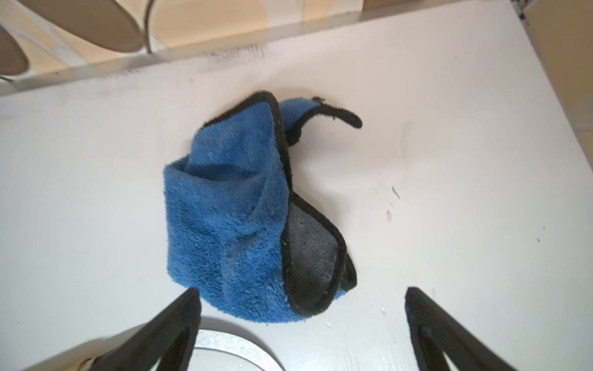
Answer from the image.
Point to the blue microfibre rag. (x=225, y=224)
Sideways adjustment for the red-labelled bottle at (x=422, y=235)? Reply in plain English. This image doesn't seem to have a red-labelled bottle in it.
